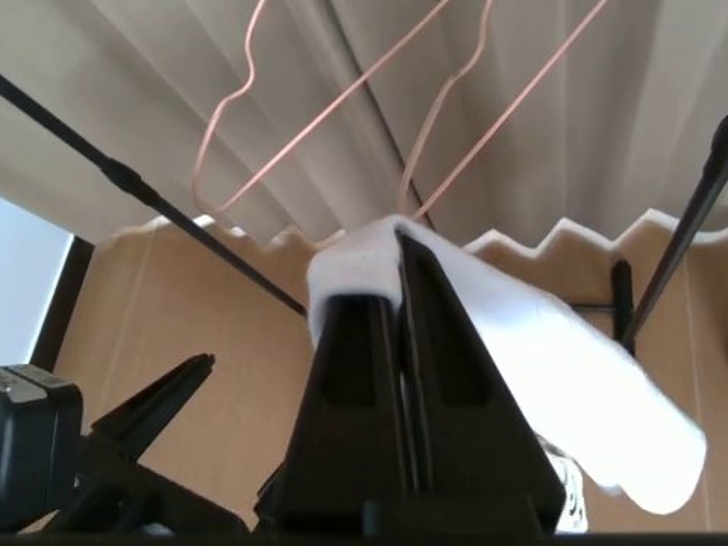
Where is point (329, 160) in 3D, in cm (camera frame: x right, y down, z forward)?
(-7.2, -24.6, 107.7)

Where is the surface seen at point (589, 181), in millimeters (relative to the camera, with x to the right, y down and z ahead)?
(480, -195, 1057)

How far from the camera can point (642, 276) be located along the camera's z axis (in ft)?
4.003

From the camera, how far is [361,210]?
4.134 feet

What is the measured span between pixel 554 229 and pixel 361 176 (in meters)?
0.540

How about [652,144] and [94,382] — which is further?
[94,382]

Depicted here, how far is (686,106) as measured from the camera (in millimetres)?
841

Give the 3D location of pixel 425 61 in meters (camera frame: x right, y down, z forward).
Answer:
(0.099, -0.337, 0.788)

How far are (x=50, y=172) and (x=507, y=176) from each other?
4.157ft

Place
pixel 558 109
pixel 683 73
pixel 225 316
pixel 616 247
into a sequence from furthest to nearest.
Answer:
pixel 225 316 > pixel 616 247 > pixel 558 109 > pixel 683 73

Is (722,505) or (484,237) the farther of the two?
(484,237)

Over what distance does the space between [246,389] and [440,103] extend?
1008 millimetres

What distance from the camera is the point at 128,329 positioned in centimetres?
172.7

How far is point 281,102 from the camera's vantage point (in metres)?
0.922

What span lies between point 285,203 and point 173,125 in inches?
14.35

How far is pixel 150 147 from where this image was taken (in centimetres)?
118.0

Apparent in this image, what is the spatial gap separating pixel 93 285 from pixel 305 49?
1487 millimetres

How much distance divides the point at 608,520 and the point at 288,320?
3.150ft

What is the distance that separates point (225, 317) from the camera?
160.6 centimetres

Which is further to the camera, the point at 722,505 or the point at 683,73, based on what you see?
the point at 722,505

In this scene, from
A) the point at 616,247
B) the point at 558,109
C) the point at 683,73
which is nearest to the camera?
the point at 683,73

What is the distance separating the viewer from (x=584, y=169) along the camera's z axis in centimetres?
103.1

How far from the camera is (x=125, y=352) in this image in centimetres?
168.7
